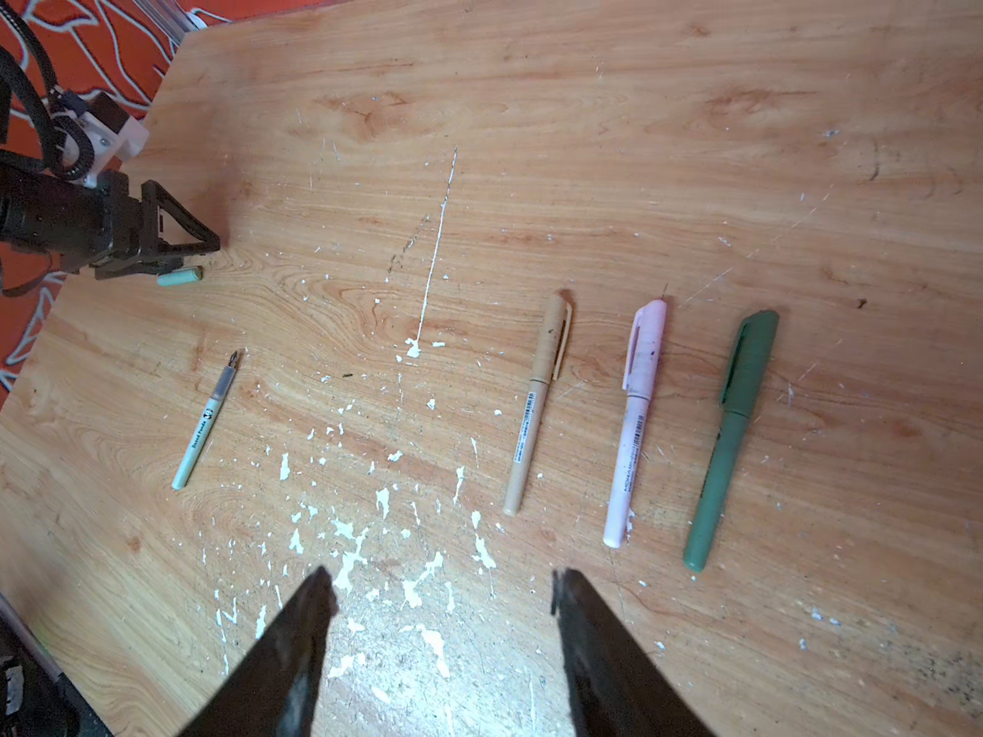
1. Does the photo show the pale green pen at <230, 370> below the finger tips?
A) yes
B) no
B
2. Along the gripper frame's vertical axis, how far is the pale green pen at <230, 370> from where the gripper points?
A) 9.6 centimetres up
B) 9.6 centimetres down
B
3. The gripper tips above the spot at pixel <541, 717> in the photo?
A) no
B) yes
B
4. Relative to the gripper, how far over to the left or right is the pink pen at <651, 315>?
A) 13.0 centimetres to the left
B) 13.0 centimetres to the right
B
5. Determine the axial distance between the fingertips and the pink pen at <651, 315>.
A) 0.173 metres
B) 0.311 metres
A
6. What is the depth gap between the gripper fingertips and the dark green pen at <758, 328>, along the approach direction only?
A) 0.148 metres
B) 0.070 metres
A
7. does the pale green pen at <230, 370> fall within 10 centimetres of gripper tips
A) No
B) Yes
A
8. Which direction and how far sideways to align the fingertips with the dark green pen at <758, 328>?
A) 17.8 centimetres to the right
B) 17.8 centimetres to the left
A
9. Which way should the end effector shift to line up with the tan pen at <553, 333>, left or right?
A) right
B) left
A
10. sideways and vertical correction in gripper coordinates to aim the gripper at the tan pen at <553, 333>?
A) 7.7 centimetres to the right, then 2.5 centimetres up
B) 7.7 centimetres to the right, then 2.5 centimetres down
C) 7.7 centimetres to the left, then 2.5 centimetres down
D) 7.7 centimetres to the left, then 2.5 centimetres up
B
